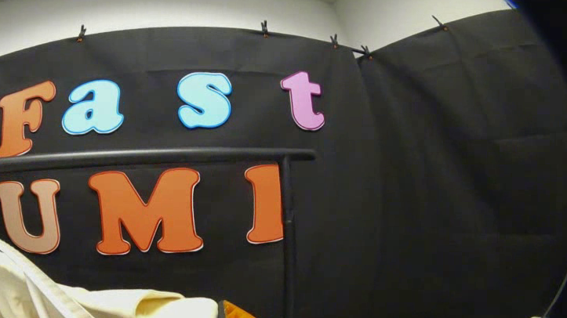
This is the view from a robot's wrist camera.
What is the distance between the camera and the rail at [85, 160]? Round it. 19 centimetres
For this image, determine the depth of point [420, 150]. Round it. 100 centimetres
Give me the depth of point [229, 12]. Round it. 112 centimetres
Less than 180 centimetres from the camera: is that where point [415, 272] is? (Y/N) Y
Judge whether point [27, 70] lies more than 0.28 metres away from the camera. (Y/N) Y
